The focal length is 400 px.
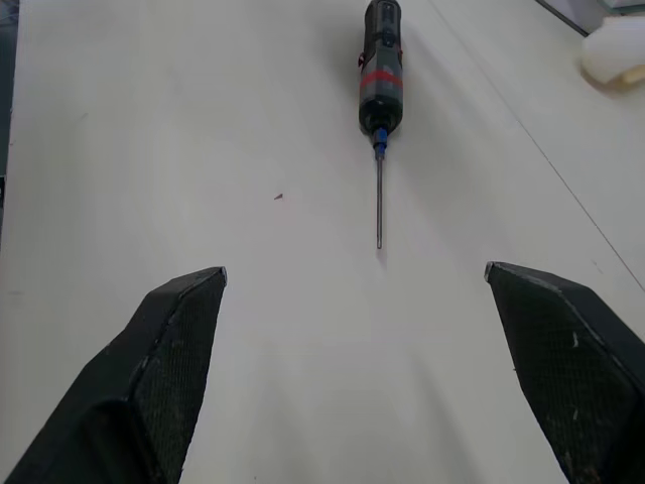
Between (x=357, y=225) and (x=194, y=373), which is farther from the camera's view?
(x=357, y=225)

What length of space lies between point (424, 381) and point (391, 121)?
0.182 m

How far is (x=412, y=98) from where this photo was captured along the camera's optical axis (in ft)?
1.102

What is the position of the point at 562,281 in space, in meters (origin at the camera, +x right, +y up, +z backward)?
(0.048, -0.008, -0.079)

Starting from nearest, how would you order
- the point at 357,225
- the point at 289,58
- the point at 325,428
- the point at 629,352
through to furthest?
the point at 629,352, the point at 325,428, the point at 357,225, the point at 289,58

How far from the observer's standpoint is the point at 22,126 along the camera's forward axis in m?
0.260

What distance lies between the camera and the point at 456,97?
0.347 m

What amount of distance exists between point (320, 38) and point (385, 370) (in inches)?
11.36

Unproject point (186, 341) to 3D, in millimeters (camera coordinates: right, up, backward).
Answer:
(-25, -19, -75)

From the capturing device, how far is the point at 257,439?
17.9 centimetres

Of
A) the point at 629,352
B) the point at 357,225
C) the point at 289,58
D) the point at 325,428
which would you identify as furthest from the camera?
the point at 289,58

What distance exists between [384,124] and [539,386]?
0.792 ft

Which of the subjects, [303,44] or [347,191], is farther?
[303,44]

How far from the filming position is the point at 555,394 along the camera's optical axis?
0.242 feet

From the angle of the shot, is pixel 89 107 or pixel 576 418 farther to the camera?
pixel 89 107

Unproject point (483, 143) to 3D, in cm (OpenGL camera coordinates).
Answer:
(13.2, 8.0, -32.2)

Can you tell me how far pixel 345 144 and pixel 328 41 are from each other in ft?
0.400

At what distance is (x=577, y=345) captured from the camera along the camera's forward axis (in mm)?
68

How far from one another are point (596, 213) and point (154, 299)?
1.092 feet

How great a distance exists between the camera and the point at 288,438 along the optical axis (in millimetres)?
182

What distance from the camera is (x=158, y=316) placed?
7.0 cm

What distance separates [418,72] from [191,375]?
1.145 ft

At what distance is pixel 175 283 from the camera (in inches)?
3.29
